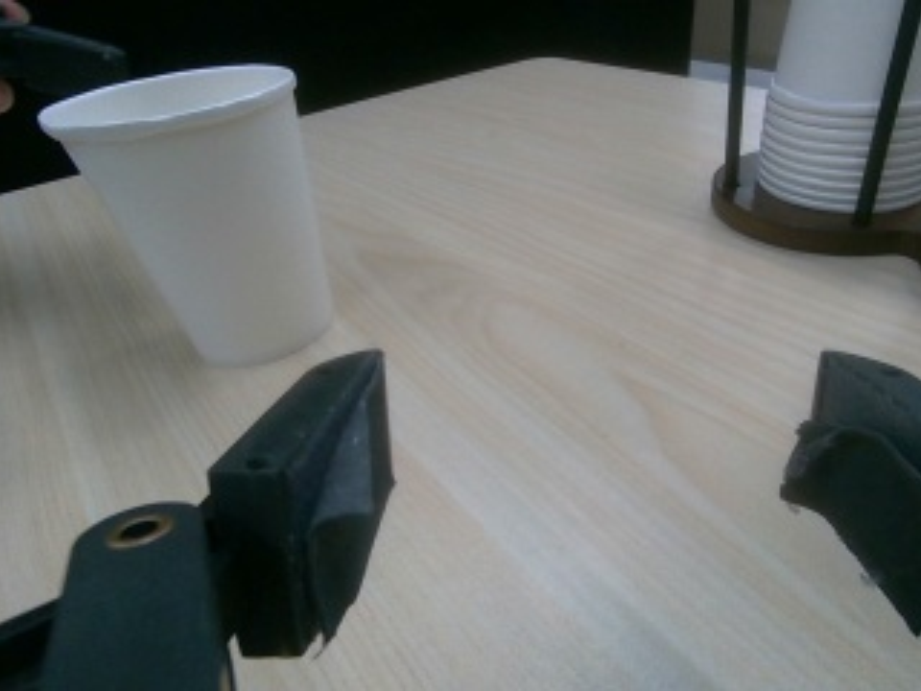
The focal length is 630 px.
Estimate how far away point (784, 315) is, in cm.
22.9
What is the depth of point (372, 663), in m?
0.135
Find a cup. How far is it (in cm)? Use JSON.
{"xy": [202, 217], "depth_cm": 19.7}
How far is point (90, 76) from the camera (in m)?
0.260
